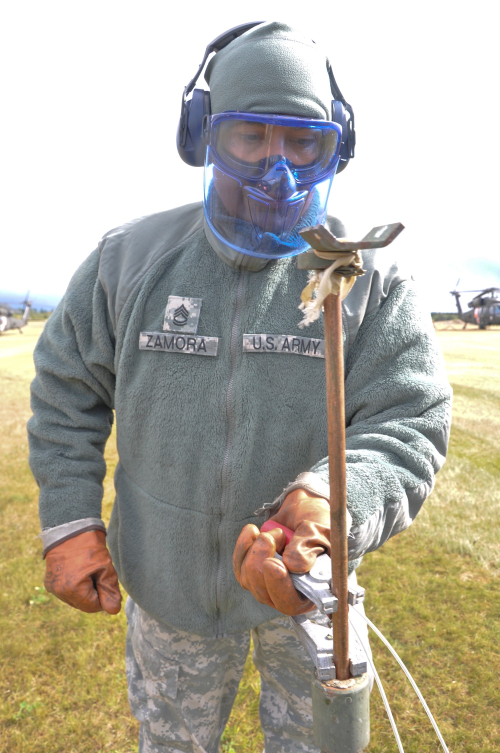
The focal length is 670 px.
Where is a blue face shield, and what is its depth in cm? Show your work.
Location: (268, 180)
Opposite edges: (241, 252), (289, 117)
Span in the image = √((289 − 241)² + (252 − 117)²) = 143 px
Actual span ≈ 22.2 cm
Depth = focal length × actual span / span in the image = 670 × 22.2 / 143 = 104.0 cm
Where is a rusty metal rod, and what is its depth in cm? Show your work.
Location: (336, 480)
Opposite edges: (333, 297), (342, 679)
Span in the image = √((342 − 333)² + (679 − 297)²) = 382 px
Actual span ≈ 39.9 cm
Depth = focal length × actual span / span in the image = 670 × 39.9 / 382 = 70.0 cm
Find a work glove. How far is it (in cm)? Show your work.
Location: (293, 552)
Opposite edges: (257, 599), (315, 498)
Span in the image = √((315 − 257)² + (599 − 498)²) = 116 px
Actual span ≈ 14.0 cm
Depth = focal length × actual span / span in the image = 670 × 14.0 / 116 = 80.9 cm
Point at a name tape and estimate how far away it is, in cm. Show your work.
Location: (283, 345)
Opposite edges: (243, 342), (324, 348)
Span in the image = √((324 − 243)² + (348 − 342)²) = 81 px
Actual span ≈ 12.3 cm
Depth = focal length × actual span / span in the image = 670 × 12.3 / 81 = 101.7 cm
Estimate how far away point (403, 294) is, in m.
1.049
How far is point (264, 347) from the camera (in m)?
1.029
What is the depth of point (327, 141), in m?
1.059
